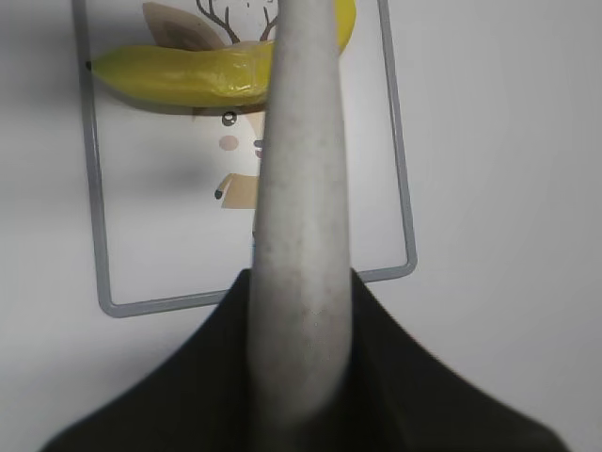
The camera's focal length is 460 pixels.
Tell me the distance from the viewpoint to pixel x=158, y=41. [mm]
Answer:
~314 millimeters.
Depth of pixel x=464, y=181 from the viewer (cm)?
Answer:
~35.1 centimeters.
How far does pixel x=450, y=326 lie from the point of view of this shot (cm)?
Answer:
~34.3 centimeters.
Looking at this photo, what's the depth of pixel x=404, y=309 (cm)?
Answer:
~33.8 centimeters.
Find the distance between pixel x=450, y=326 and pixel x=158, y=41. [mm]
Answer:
~289 millimeters.
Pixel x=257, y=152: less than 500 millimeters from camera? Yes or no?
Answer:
Yes.
